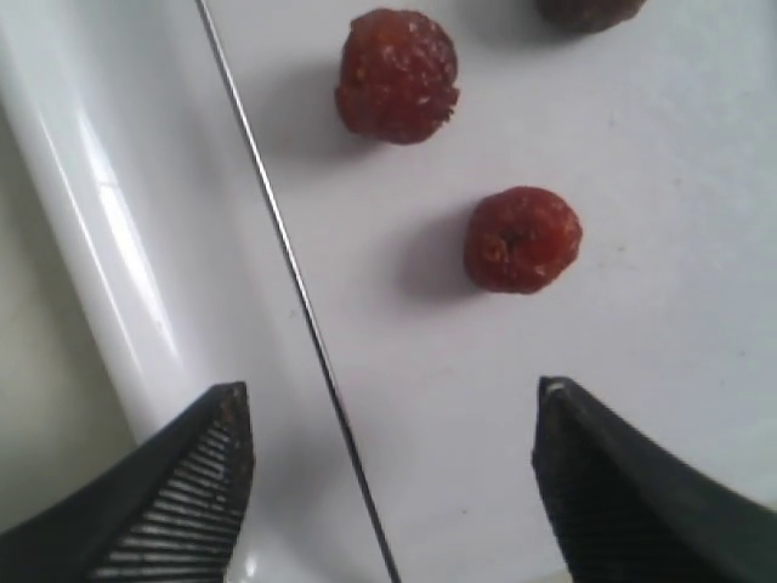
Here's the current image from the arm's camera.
Query: Identify whether the end effector should move up or down in the wrist image to point at the metal skewer @ [231, 85]. Tell me briefly.
Result: It's up.
Query: how do i move the hand so it points straight at the dark reddish-brown date @ [525, 233], left/right and up/down
A rough figure will do. Tell me briefly.
Result: You'd go 3 centimeters to the right and 3 centimeters up.
Query: What distance separates the metal skewer @ [231, 85] from the camera? A rough figure will do. Tell me briefly.
Result: Looks like 14 centimeters.
Query: Give me the side offset to the metal skewer @ [231, 85], measured from the fingertips. A rough figure will do. Tell me briefly.
Result: That's 4 centimeters to the left.
Query: With 1.2 centimeters more along my pointing direction, would I still be short of the dark reddish-brown date @ [525, 233]? (yes/no)
Result: yes
